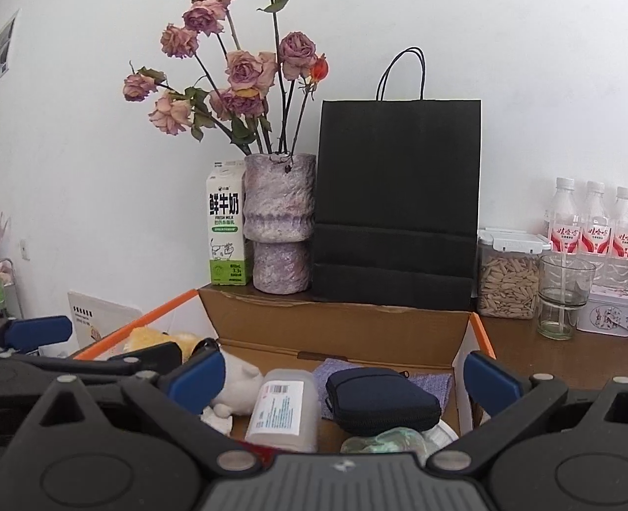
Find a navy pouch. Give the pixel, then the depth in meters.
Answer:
(382, 397), 0.231 meters

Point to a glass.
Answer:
(565, 295)

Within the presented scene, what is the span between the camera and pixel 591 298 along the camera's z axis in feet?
1.416

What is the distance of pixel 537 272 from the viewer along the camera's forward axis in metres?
0.480

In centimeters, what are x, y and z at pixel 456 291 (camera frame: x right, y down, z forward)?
(21.5, 5.5, 52.5)

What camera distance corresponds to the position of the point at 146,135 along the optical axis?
32.92 inches

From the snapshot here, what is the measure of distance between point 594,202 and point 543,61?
26.9 cm

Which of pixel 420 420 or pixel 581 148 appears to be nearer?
pixel 420 420

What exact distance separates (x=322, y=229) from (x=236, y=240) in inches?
7.21

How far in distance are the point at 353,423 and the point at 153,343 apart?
0.586 ft

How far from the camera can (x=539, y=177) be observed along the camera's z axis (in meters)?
0.542

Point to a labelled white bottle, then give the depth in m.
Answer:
(283,408), 0.220 m

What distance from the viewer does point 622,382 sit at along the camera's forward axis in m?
0.064

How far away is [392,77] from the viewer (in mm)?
590

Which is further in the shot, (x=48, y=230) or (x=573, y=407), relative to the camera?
(x=48, y=230)

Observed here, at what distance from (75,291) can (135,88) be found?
2.777ft

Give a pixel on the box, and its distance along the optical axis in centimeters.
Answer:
(335, 329), 40.6 centimeters

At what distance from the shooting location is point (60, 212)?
1047 millimetres

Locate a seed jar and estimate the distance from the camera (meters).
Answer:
[507, 274], 0.499 meters

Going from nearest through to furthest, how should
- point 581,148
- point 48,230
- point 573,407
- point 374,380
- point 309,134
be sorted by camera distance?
point 573,407, point 374,380, point 581,148, point 309,134, point 48,230

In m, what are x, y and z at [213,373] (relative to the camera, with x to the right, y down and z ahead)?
(-0.033, 0.038, 0.113)

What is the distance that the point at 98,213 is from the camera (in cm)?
96.2
